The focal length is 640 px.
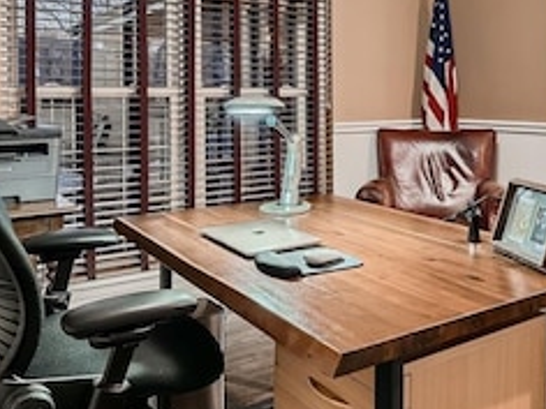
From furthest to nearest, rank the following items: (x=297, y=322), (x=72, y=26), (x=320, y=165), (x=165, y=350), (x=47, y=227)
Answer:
(x=320, y=165) → (x=72, y=26) → (x=47, y=227) → (x=165, y=350) → (x=297, y=322)

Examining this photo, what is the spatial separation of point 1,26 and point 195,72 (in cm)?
95

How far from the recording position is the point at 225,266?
1.72 metres

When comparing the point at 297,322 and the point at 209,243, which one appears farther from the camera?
the point at 209,243

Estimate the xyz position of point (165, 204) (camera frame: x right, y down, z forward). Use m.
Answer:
(-0.54, -0.02, 3.50)

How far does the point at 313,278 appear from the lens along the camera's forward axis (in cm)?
158

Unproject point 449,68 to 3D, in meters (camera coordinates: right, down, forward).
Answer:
(1.16, -0.89, 4.00)

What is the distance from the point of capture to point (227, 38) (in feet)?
11.5

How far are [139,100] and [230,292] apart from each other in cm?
204

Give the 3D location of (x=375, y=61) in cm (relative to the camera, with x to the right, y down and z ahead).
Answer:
(68, -94, 405)

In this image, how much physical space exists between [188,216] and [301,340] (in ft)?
3.93

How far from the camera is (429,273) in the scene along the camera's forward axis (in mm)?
1576

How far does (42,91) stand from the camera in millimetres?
3123

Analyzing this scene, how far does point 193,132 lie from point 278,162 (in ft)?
1.92

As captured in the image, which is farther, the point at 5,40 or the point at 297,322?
the point at 5,40

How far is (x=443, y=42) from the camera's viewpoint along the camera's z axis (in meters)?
3.98

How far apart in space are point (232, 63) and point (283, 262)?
2108 mm

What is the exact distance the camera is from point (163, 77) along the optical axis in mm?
3395

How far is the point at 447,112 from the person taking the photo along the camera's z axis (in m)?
4.02

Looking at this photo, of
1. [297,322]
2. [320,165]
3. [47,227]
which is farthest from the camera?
[320,165]

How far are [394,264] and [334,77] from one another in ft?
7.87

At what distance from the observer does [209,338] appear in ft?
5.75

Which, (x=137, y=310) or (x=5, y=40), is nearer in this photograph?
(x=137, y=310)
